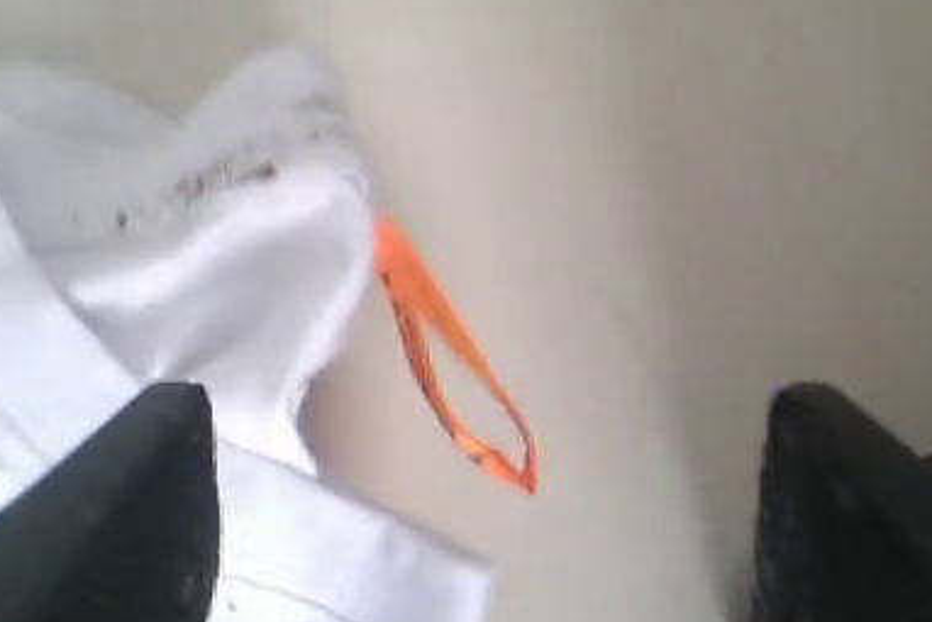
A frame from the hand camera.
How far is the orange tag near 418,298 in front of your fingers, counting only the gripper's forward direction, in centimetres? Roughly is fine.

11 cm

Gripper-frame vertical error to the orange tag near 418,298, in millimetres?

Down 42 mm

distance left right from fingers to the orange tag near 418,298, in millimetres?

Left 12 mm

